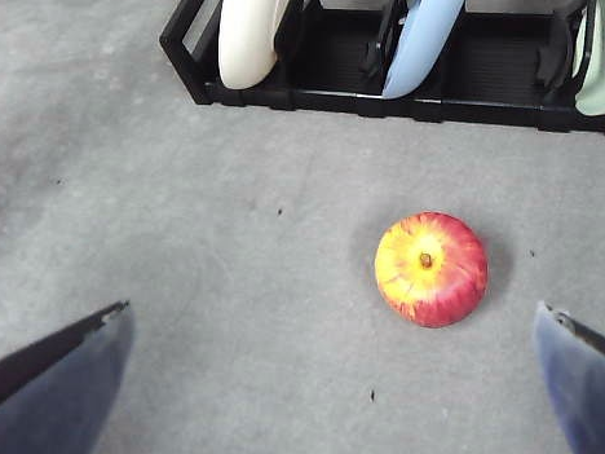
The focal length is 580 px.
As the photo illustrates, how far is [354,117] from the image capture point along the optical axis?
504 mm

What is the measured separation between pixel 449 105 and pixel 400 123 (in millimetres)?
46

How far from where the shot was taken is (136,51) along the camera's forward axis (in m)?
0.617

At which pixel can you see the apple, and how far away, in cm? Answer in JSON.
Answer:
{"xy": [431, 270], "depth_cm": 35.2}

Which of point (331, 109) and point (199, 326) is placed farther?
point (331, 109)

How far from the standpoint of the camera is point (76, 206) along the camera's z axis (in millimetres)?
526

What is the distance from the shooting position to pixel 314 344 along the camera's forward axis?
41.0 centimetres

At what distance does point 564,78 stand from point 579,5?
69 millimetres

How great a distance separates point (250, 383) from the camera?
408mm

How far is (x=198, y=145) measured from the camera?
529 mm

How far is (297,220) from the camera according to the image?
0.463 metres

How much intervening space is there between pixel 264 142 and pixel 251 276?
0.423 ft

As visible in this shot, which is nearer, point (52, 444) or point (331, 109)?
point (52, 444)

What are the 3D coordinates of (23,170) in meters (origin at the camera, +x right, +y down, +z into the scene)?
(-0.258, -0.054, 0.566)

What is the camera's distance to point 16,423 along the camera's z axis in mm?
92

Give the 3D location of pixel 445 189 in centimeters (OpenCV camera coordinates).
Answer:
(11.1, -2.9, 44.6)

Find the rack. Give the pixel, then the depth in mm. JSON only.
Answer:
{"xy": [350, 70], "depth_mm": 524}

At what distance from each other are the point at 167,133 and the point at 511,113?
1.001ft

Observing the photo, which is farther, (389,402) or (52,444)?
(389,402)
